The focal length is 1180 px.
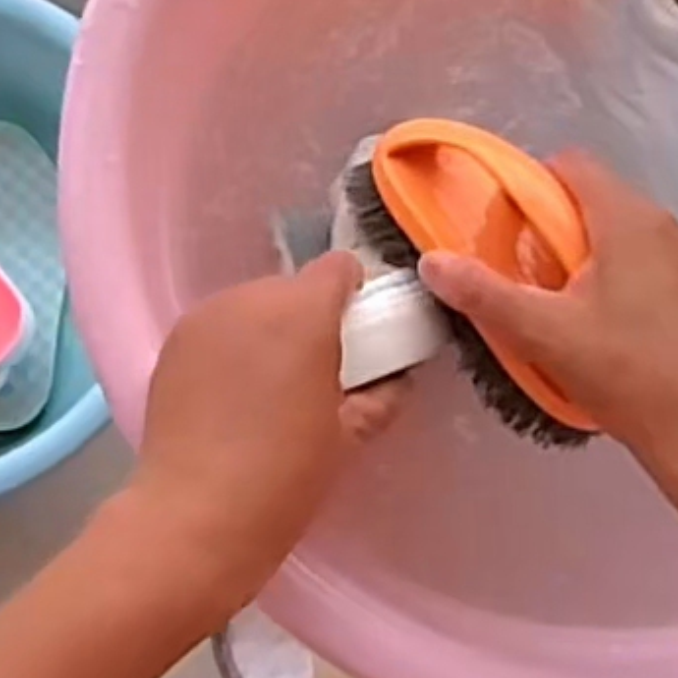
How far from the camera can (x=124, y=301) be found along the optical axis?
1.464ft

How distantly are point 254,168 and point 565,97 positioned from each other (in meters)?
0.148

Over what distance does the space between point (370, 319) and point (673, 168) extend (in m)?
0.216

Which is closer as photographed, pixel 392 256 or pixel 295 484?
pixel 295 484

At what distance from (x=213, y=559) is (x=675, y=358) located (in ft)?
0.528

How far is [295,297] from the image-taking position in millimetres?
386

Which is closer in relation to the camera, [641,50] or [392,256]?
[392,256]

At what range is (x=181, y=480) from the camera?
14.11 inches

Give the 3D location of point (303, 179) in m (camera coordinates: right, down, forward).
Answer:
(-0.017, -0.074, 0.549)

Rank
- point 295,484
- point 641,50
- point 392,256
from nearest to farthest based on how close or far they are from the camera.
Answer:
point 295,484 → point 392,256 → point 641,50

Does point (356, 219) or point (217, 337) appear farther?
point (356, 219)

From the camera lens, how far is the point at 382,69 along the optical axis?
0.571 meters

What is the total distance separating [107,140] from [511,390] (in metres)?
0.183

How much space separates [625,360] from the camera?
394 millimetres

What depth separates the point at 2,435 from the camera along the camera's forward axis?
796 mm

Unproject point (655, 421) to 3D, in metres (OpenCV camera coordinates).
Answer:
(0.100, 0.026, 0.391)

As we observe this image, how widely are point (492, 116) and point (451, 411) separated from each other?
0.461 feet

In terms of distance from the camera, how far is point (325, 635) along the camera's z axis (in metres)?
0.423

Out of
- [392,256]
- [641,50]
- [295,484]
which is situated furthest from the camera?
[641,50]

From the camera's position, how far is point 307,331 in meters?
0.386

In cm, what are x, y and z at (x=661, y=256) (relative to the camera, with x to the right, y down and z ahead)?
(10.8, -2.8, 41.4)

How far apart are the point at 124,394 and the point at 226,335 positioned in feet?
0.249

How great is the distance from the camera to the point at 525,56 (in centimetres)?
57.3
